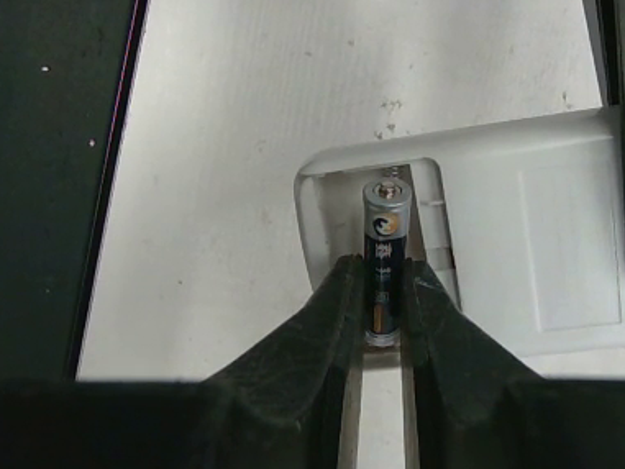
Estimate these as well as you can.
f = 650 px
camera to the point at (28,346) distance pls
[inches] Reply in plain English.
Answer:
11.5 in.
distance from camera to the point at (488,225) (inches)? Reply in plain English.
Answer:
The depth is 5.2 in.
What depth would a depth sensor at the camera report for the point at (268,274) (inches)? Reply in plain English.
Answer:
Looks like 12.3 in.
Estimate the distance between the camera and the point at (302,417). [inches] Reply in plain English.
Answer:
Roughly 2.4 in.
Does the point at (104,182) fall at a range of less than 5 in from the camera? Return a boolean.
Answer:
false
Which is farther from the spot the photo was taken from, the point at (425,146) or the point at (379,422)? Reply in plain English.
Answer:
The point at (379,422) sits farther back.
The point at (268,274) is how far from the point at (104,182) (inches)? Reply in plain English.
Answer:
roughly 3.3 in
